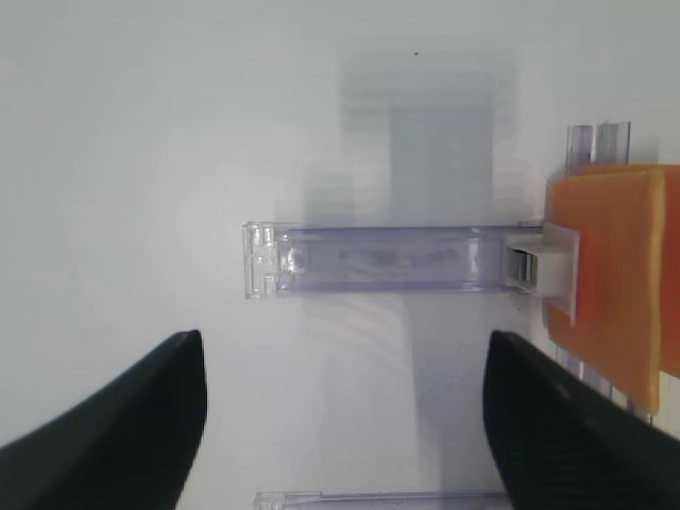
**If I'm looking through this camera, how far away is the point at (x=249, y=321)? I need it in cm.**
Approximately 27.4 cm

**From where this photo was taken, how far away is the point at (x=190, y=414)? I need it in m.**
Approximately 0.109 m

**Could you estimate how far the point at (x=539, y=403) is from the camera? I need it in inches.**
Approximately 3.6 in

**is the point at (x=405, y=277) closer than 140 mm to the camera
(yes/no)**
No

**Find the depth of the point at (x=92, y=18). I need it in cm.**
Approximately 25.3 cm

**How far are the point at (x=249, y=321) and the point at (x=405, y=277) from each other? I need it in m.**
Approximately 0.085 m

